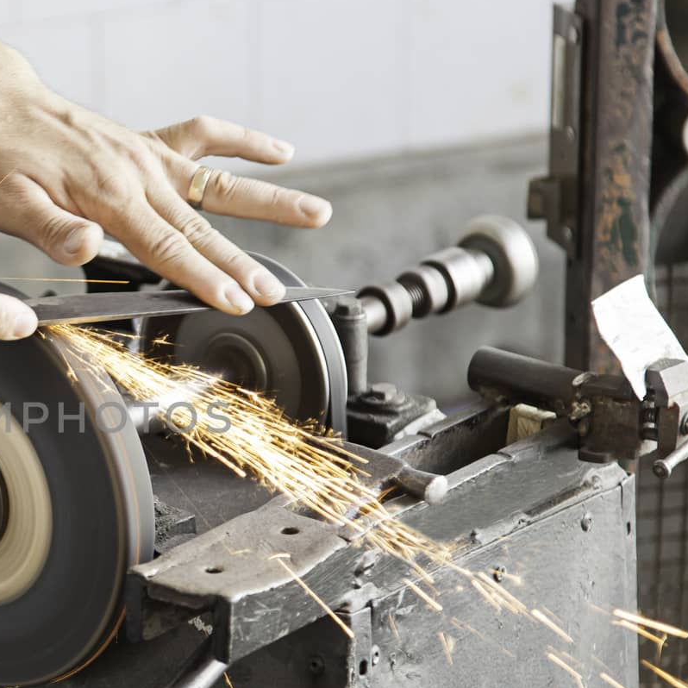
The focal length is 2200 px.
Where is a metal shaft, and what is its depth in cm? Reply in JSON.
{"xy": [457, 277], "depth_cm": 169.3}
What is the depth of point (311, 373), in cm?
149.9
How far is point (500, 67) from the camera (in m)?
3.039
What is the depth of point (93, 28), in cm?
270.7
